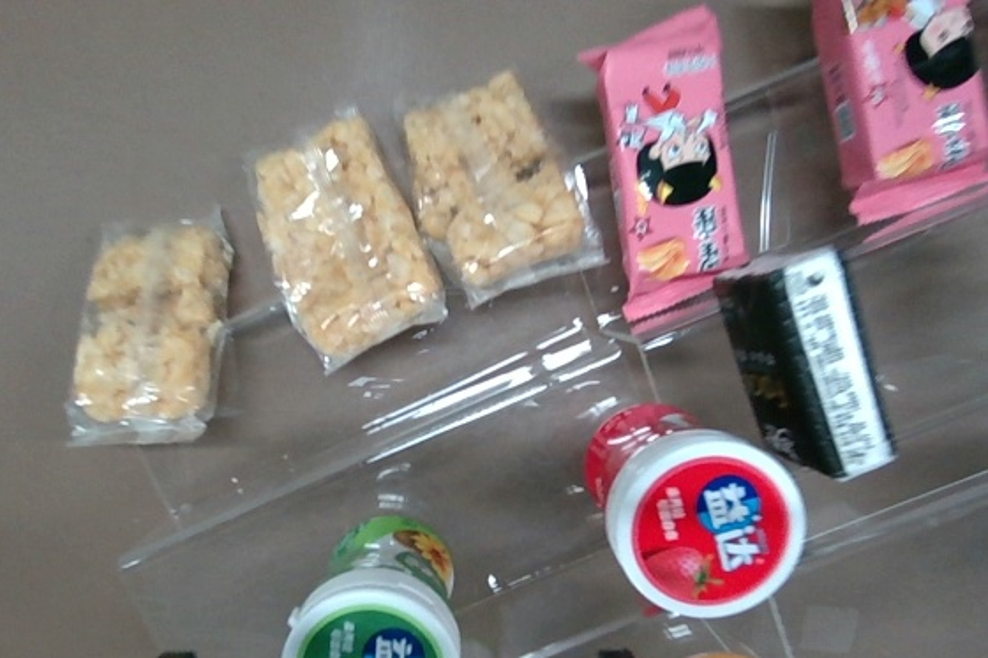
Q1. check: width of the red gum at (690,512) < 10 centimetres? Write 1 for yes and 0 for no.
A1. 1

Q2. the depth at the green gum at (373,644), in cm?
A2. About 20.4 centimetres.

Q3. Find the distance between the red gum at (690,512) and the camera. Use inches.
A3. About 7.7 inches.

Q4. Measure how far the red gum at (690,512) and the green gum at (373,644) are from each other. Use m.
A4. About 0.102 metres.

